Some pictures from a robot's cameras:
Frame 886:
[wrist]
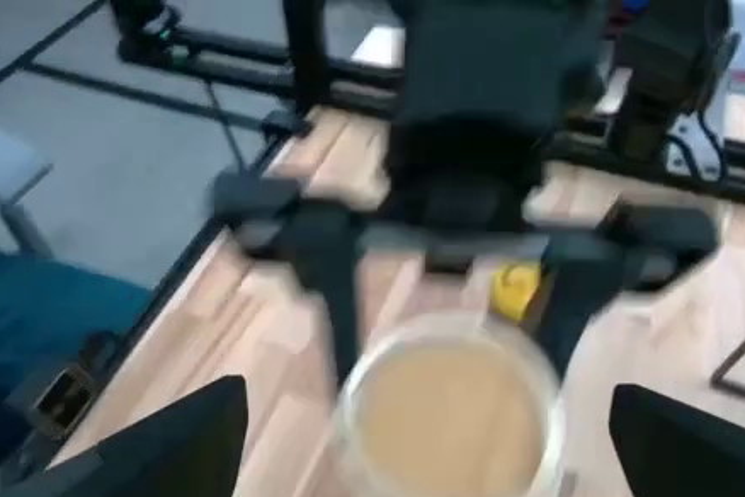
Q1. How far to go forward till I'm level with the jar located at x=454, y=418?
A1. 31 mm

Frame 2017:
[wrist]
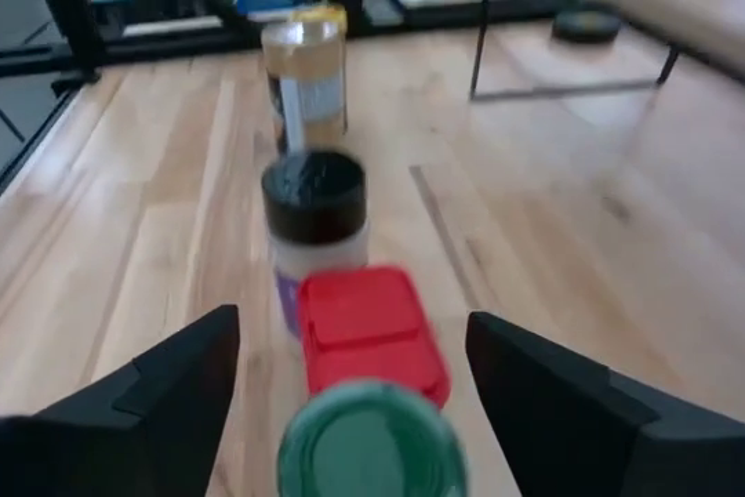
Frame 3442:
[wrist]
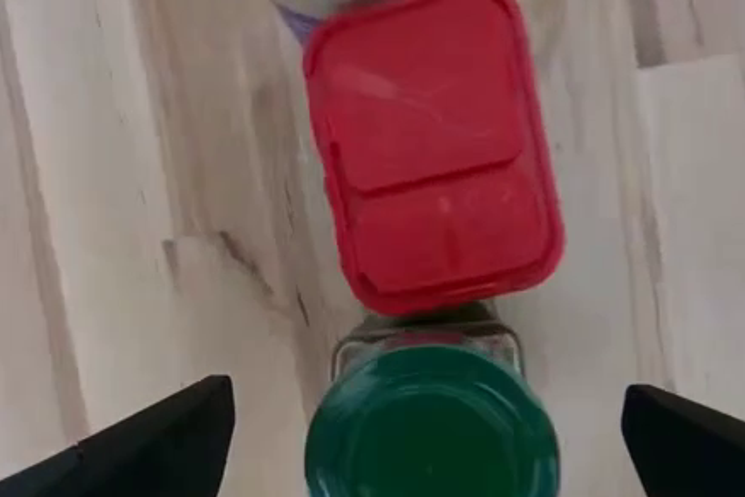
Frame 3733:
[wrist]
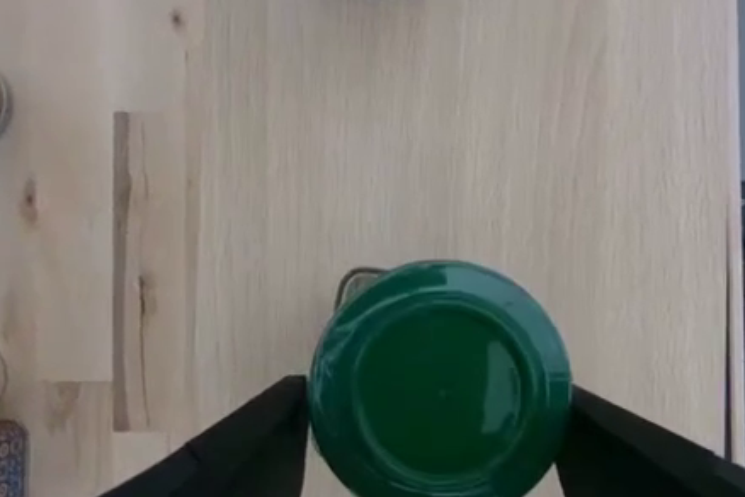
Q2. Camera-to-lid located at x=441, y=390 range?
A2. 89 mm

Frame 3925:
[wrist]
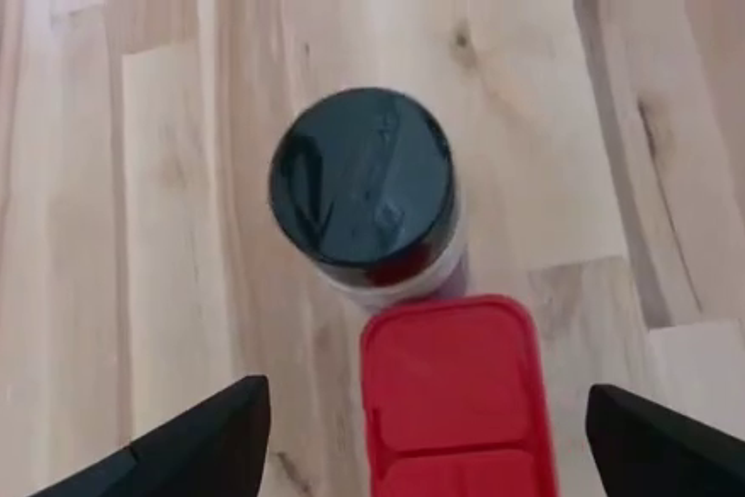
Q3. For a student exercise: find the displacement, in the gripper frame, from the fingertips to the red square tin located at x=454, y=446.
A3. right 9 mm / down 26 mm / forward 24 mm

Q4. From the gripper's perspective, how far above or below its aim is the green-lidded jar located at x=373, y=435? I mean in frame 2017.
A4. down 25 mm

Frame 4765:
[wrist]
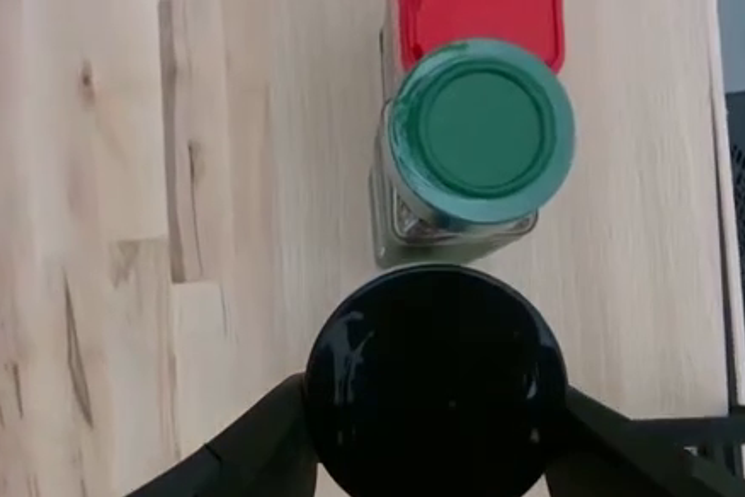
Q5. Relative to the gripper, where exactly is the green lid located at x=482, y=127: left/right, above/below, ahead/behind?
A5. right 14 mm / up 51 mm / forward 41 mm

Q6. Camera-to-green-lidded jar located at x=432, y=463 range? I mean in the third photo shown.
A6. 94 mm

